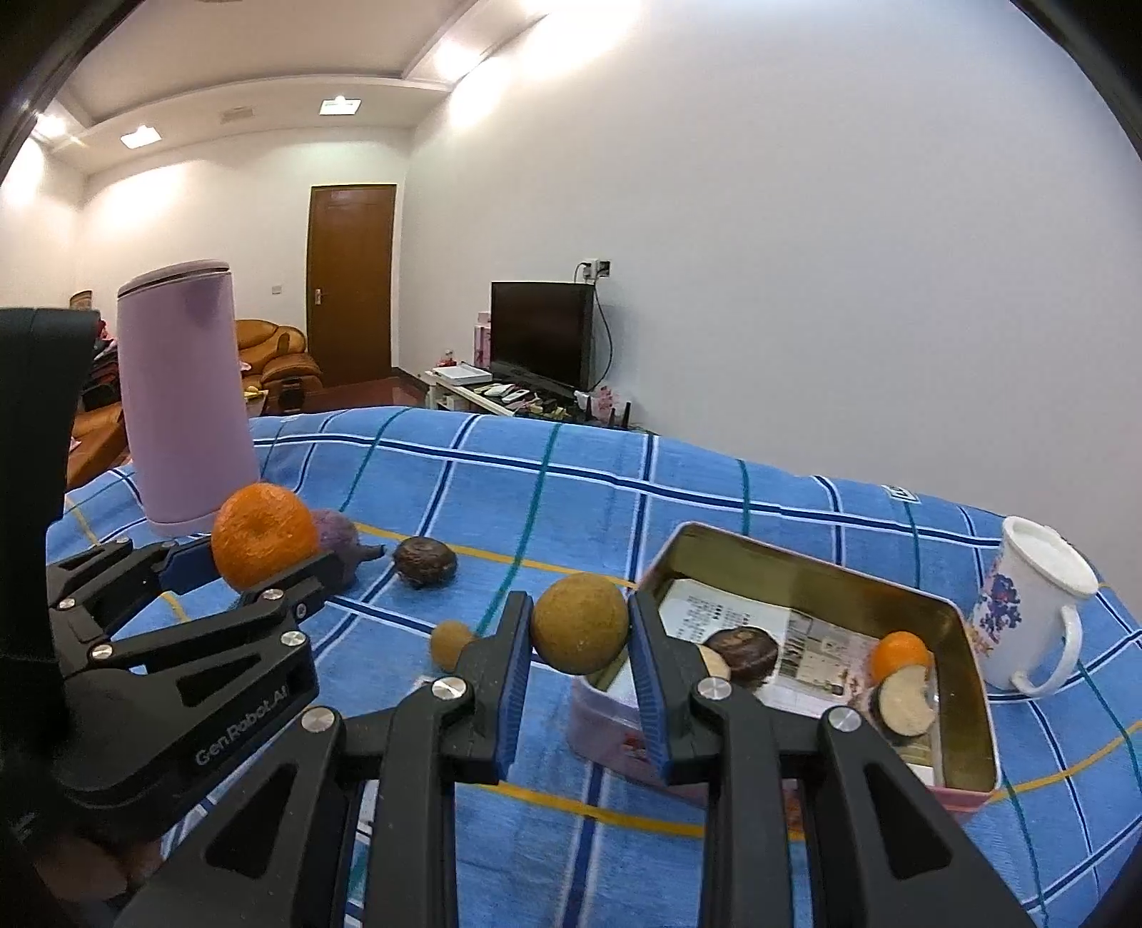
Q: Is the round yellow-brown fruit at pixel (x=580, y=613) slimmer than 3.8 centimeters? Format: JSON
A: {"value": true}
Q: In the camera view, which way is the large orange at pixel (x=263, y=530) from the round yellow-brown fruit at pixel (x=580, y=613): left or right? Format: JSON
A: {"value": "left"}
